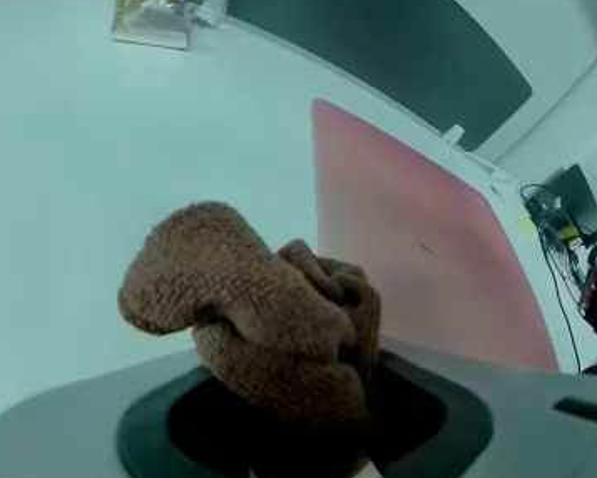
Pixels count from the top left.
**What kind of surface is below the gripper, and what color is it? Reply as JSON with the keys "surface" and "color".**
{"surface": "tabletop", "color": "white"}

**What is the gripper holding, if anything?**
a bunched brown cloth

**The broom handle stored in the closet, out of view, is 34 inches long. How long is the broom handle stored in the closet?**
The broom handle is 34 inches long.

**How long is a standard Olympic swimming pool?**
A standard Olympic swimming pool is 50 meters long.

**The bunched brown cloth @ x=261, y=313 is how far from the camera?**
~2.6 in.

**Which lies at a shorter distance from the camera: the point at x=395, y=99 or the point at x=109, y=308?**
The point at x=109, y=308.

**Who is nearer to the camera, the point at x=330, y=91 or the point at x=346, y=176?**
The point at x=346, y=176.

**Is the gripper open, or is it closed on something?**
The gripper is closed on something.

